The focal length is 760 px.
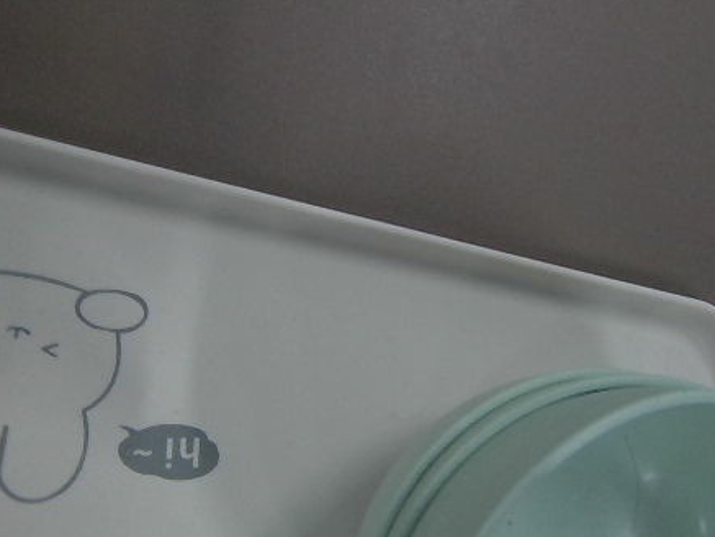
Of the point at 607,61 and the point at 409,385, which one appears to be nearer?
the point at 409,385

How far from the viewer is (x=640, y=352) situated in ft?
0.903

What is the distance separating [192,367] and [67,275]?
44 mm

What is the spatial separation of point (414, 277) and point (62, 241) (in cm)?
10.7

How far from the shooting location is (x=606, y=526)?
243 millimetres

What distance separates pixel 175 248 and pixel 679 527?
0.183 m

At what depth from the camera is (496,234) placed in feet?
0.856

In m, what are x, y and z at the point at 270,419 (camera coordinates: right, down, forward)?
(-0.027, 0.047, 0.236)

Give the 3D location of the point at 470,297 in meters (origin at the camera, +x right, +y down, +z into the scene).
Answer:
(0.038, 0.010, 0.256)

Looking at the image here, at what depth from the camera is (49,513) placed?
0.218m

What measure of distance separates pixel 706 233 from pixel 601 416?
0.127 meters

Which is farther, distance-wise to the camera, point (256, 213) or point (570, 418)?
point (256, 213)

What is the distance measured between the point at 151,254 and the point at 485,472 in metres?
0.115

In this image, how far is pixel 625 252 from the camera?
10.86 inches

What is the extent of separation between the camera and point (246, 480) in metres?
0.234

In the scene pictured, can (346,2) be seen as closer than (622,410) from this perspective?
No

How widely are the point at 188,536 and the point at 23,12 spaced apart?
0.518 feet

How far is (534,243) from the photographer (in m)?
0.265

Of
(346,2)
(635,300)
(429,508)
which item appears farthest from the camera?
(635,300)

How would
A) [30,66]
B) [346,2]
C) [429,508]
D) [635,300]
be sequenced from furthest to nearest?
[635,300], [346,2], [30,66], [429,508]

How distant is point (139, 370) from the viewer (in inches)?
8.90

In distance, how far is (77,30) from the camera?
0.739 ft

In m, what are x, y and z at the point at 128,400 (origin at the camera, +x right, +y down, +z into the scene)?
(-0.067, 0.038, 0.225)
